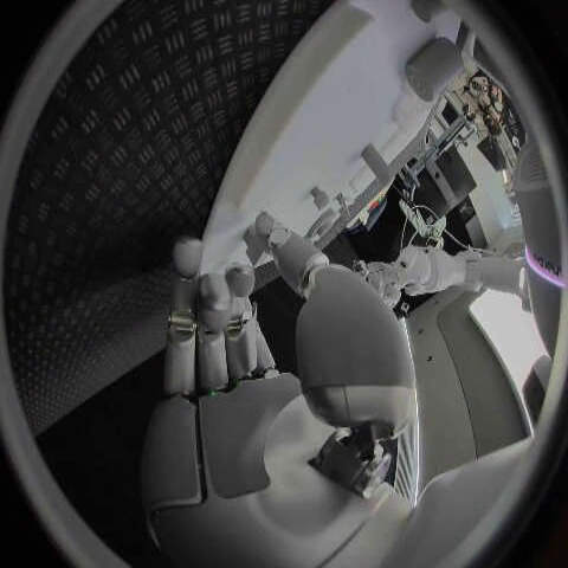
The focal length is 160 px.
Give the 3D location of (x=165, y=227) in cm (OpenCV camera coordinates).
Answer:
(-6.9, -2.7, 7.9)

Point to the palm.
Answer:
[237,414]

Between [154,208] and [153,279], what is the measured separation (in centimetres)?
5.7

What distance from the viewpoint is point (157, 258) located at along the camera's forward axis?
9.1 cm

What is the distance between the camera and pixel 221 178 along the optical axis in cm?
8.5

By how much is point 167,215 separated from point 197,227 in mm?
27

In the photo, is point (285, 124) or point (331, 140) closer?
point (285, 124)

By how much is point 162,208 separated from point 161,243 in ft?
0.078

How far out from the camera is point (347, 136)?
9.0 centimetres

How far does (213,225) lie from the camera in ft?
0.332

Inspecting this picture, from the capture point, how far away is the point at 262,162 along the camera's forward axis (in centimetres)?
7.0

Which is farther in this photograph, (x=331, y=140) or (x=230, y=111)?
(x=331, y=140)

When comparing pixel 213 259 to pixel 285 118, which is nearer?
pixel 285 118

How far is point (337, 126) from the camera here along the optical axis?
0.075m

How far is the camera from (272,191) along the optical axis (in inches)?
3.67

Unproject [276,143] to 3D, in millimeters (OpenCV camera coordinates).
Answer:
(-2, -52, 64)

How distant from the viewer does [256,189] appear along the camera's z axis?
0.268 ft

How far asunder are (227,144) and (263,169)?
0.023m
